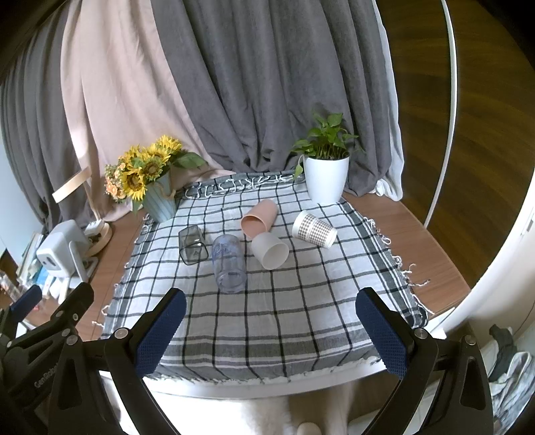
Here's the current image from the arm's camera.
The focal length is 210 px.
Prompt: Someone facing the camera is told to glance toward the sunflower vase. With 12 o'clock straight ahead, should they glance nearer 3 o'clock or 9 o'clock?
Response: 3 o'clock

Prompt: Assuming x increases rightward, does the sunflower vase have a smaller x-coordinate than the image's centre pixel?
Response: yes

